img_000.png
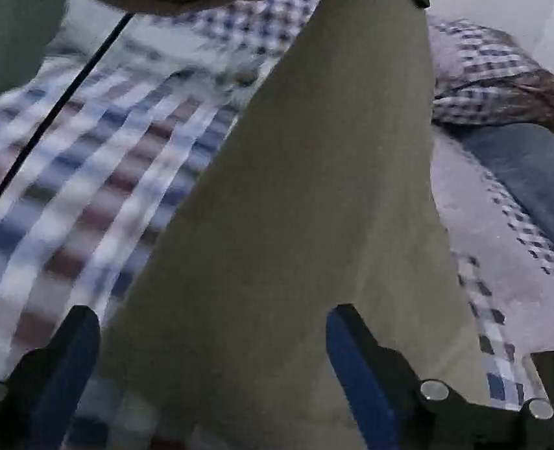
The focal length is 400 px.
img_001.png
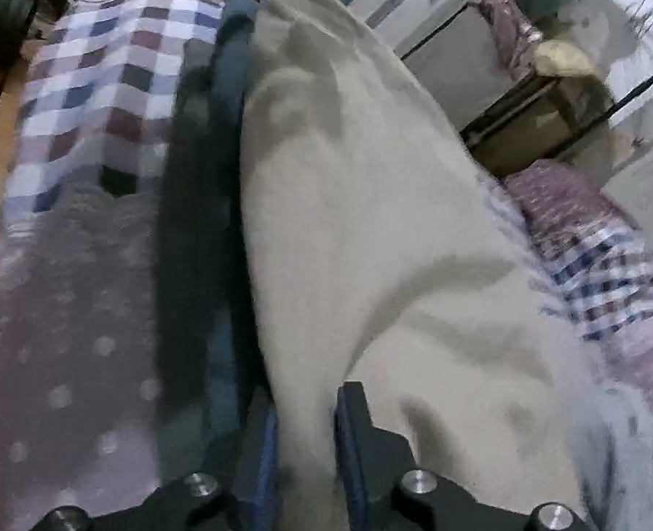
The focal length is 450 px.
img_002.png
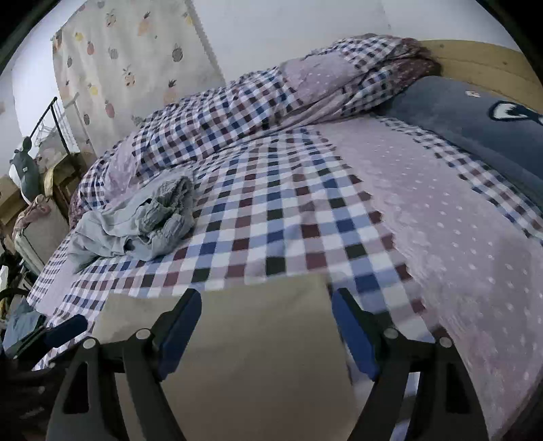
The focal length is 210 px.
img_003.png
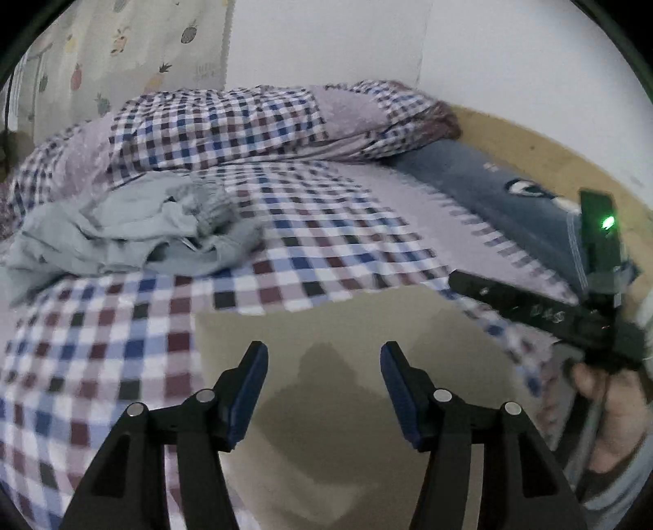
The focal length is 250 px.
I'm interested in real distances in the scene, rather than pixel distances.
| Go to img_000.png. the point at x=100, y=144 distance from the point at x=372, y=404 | 14in |
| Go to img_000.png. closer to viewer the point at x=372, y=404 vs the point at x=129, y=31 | the point at x=372, y=404 |
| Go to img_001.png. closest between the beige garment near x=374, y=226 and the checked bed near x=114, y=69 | the beige garment |
